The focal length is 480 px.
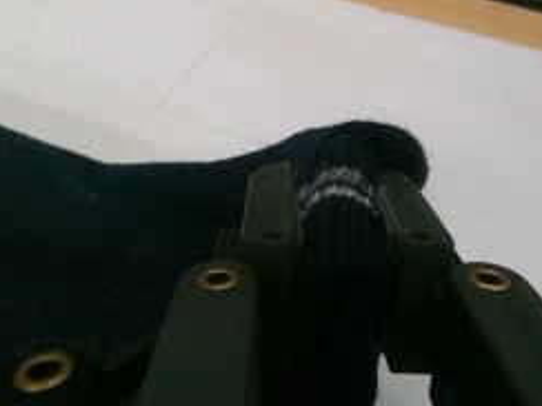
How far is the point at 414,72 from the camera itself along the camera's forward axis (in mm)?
270

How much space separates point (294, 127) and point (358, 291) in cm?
16.7

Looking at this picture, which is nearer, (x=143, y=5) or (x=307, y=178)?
(x=307, y=178)

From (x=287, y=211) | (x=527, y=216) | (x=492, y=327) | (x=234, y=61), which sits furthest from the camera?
(x=234, y=61)

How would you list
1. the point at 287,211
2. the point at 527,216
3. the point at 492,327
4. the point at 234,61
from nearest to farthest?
1. the point at 492,327
2. the point at 287,211
3. the point at 527,216
4. the point at 234,61

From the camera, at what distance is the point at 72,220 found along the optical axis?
176 millimetres

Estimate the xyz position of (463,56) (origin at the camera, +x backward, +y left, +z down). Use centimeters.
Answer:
(-28.2, -11.5, -8.8)

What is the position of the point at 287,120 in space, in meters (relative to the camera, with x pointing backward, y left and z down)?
(-0.238, -0.008, -0.041)

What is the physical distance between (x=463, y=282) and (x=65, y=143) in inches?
7.76

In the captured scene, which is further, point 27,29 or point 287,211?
point 27,29

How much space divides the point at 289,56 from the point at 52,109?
0.420 ft

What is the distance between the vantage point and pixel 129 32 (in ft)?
0.91

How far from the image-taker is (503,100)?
258 millimetres

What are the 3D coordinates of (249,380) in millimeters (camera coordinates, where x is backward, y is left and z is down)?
(-54, 2, 20)

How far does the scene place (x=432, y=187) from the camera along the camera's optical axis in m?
0.21

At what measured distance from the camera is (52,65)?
0.26 m

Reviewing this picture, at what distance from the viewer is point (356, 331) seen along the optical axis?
8.1cm

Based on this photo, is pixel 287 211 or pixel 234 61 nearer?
pixel 287 211

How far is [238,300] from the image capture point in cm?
6.7

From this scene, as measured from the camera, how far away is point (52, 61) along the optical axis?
257mm

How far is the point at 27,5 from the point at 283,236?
0.28 m

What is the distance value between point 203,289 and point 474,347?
37 mm

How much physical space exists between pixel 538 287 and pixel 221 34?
21.2 cm
